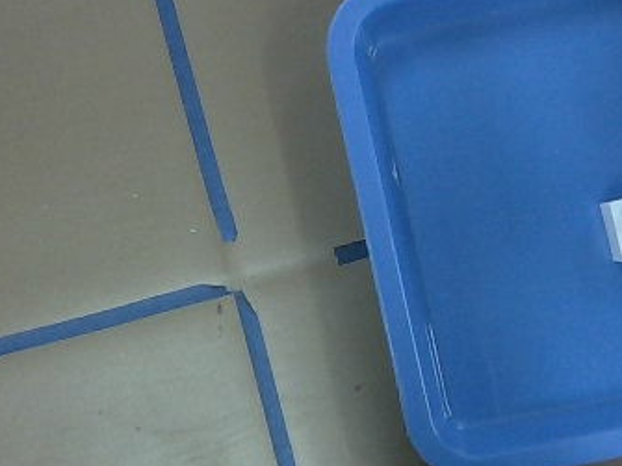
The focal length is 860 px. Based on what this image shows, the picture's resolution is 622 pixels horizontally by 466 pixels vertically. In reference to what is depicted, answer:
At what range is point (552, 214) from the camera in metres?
0.483

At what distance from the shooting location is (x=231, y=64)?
1.673ft

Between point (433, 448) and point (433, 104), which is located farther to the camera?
point (433, 104)

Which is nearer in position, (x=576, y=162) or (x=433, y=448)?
(x=433, y=448)

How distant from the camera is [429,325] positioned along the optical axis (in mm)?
474

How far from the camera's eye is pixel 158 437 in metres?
0.494

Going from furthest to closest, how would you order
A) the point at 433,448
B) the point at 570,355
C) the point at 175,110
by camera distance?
the point at 175,110 → the point at 570,355 → the point at 433,448

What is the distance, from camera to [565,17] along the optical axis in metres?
0.484

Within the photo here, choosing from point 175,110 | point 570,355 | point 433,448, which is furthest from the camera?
point 175,110

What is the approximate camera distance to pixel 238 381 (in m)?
0.493

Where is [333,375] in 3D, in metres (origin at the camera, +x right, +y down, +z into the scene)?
(0.013, 0.082, 0.489)

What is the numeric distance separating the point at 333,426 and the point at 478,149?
178mm

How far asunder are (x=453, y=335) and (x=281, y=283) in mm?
103

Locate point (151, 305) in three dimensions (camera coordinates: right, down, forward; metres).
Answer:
(-0.093, 0.042, 0.500)

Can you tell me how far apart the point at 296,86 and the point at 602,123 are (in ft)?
0.576

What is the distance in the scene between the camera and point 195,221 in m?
0.503

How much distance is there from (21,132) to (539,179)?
0.305m

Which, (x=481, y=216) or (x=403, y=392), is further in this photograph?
(x=481, y=216)

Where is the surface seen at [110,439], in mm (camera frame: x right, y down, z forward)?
(-117, 120, 497)

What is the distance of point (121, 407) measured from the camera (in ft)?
1.633

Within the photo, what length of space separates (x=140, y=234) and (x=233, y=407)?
4.52 inches

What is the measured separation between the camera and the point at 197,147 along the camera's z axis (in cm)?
50.5

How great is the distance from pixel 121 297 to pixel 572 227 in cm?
26.2
